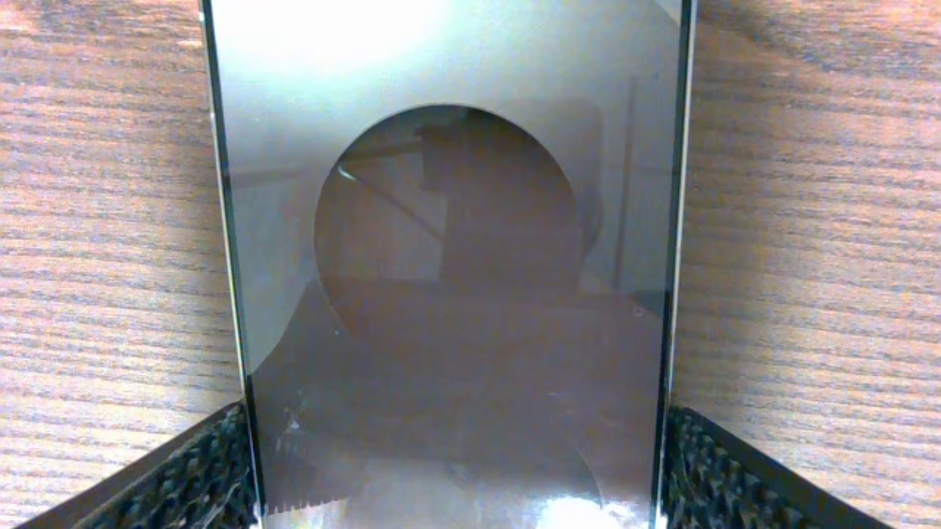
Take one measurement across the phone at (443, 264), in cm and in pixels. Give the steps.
Real span ≈ 7.8 cm
Edges: (230, 264), (677, 264)
Apparent span = 677 - 230 = 447 px
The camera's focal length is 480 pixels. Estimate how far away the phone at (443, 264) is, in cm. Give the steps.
Distance from the camera = focal length · real span / apparent span = 480 · 7.8 / 447 = 8.4 cm
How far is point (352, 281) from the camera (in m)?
0.083
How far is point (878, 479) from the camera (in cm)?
9.8
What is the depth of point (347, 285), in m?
0.083
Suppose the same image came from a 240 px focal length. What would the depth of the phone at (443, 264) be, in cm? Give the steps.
Distance from the camera = focal length · real span / apparent span = 240 · 7.8 / 447 = 4.2 cm
